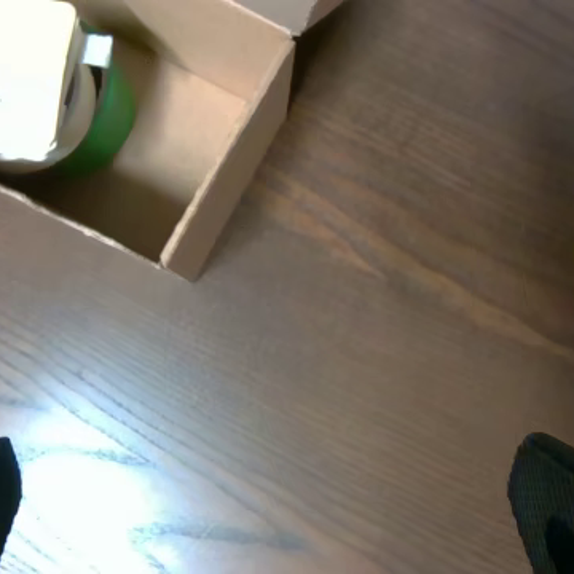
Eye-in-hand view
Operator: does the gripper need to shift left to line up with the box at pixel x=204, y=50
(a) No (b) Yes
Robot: b
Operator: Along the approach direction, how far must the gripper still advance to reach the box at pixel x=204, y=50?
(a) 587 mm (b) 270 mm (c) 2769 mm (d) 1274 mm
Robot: b
